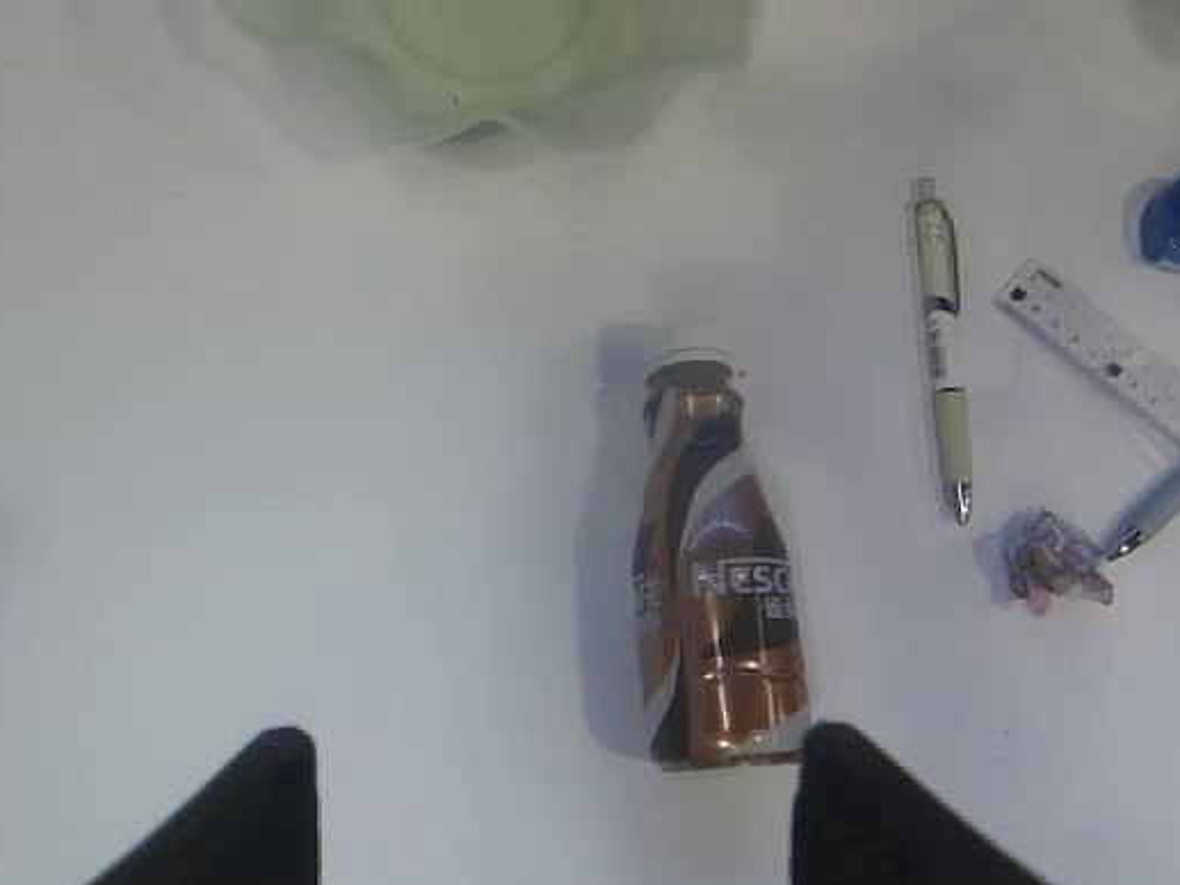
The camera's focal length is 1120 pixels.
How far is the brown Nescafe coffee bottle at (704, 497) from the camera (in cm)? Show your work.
Physical size ≈ 15.3 cm
Opposite edges: (689, 349), (733, 766)
Apparent size = √((733 − 689)² + (766 − 349)²) = 419 px
Depth = focal length × physical size ÷ apparent size = 1120 × 15.3 ÷ 419 = 40.9 cm
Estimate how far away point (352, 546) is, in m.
0.43
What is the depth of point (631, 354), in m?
0.46
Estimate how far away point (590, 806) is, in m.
0.42
